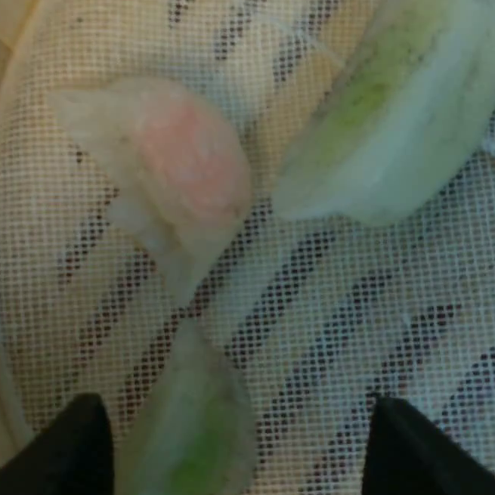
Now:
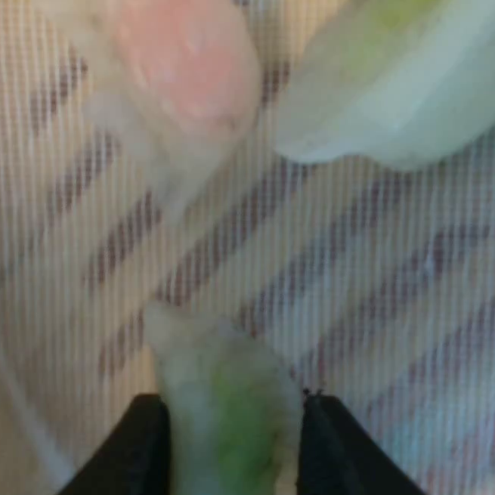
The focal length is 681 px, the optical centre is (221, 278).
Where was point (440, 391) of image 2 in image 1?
hidden
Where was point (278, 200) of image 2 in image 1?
[273, 278]
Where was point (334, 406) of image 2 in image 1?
on the gripper
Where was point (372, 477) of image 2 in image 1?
on the gripper
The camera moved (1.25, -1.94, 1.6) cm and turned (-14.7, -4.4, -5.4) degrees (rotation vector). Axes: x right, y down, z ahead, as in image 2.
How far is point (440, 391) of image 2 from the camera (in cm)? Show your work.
Match in image 1: hidden, so can't triangulate
Depth ≈ 11.2 cm
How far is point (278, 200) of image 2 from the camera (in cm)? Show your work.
Match in image 1: (273, 278)
Lens distortion: small
Corrected for the turn = (273, 278) rotated by (14.7, 4.4, 5.4) degrees = (337, 106)
Disparity in y = 106 - 200 = -94 px
Pixels from centre = 106 - 278 = -172 px
Depth = (focal length × move down - pixels from centre × move ahead) / disparity = (681 × (-1.94) - (-172) × 1.6) / (-94) = (-1321.14 - (-275.2)) / (-94) = -1045.94 / (-94) = 11.1 cm
